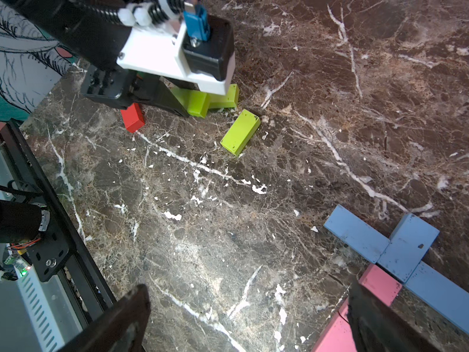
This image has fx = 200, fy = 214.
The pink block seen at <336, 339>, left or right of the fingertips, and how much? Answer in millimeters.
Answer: right: 89 mm
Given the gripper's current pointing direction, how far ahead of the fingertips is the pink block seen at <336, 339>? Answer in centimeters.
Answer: approximately 4.8 cm
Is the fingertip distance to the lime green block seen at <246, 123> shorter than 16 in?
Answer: yes
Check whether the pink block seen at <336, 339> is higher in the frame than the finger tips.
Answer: no
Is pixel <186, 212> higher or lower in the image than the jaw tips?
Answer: higher
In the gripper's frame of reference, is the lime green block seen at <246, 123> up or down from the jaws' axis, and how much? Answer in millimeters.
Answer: up: 29 mm
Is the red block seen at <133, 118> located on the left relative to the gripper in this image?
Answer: yes
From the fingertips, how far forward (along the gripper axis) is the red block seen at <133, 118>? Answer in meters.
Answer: approximately 0.297 m
